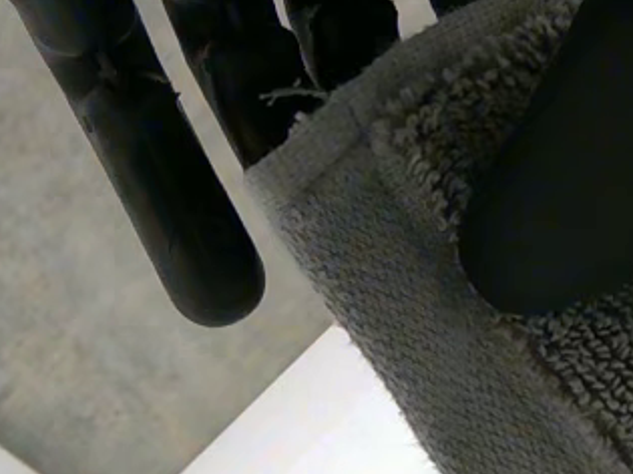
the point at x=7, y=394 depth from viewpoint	24 in
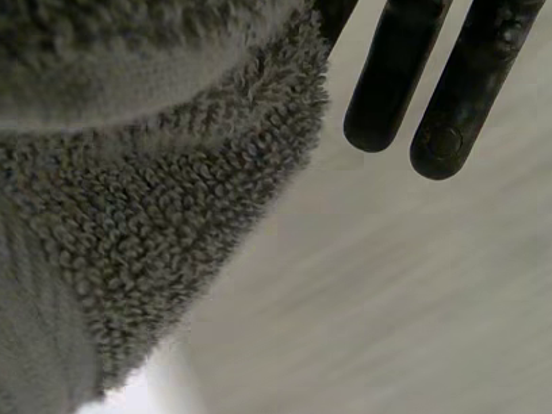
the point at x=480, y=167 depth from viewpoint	21 in
